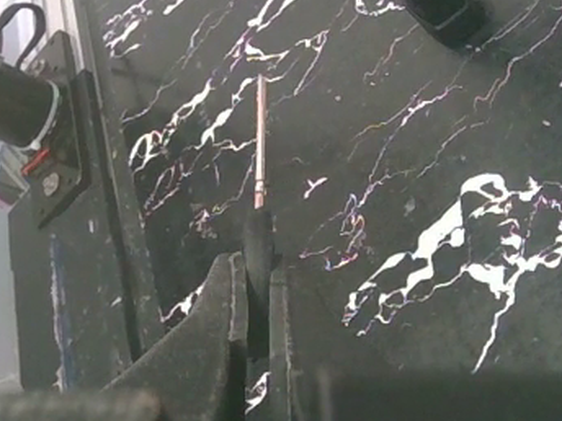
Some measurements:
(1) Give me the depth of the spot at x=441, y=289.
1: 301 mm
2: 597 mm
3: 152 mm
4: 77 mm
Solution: 1: 301 mm
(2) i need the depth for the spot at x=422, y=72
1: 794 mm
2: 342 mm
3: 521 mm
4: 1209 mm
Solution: 2: 342 mm
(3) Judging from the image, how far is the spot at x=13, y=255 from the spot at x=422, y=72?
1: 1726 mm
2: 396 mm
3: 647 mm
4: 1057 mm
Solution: 2: 396 mm
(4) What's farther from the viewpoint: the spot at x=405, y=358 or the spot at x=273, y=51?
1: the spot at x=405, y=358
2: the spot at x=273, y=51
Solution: 2: the spot at x=273, y=51
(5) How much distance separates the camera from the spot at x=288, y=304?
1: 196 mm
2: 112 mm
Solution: 2: 112 mm
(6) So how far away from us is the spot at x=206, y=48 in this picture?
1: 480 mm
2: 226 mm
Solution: 1: 480 mm
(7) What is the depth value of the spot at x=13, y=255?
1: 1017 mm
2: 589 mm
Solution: 2: 589 mm
